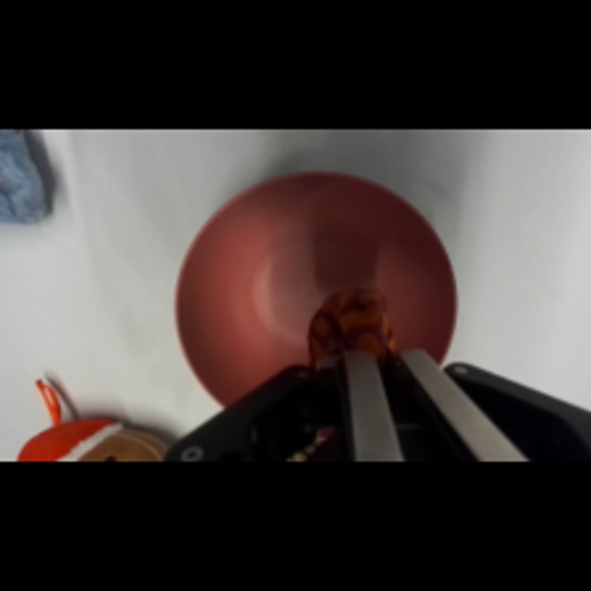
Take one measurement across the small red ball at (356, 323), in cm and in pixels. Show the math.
Real span ≈ 3.6 cm
Endpoints: (309, 329), (387, 320)
Apparent span = √((387 − 309)² + (329 − 320)²) = 79 px
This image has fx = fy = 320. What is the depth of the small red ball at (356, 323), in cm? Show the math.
Depth = focal length × real span ÷ apparent span = 320 × 3.6 ÷ 79 = 14.6 cm
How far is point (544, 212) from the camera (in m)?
0.232
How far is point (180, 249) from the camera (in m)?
0.244
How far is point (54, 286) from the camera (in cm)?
25.3
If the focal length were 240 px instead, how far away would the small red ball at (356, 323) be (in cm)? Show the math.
Depth = focal length × real span ÷ apparent span = 240 × 3.6 ÷ 79 = 10.9 cm
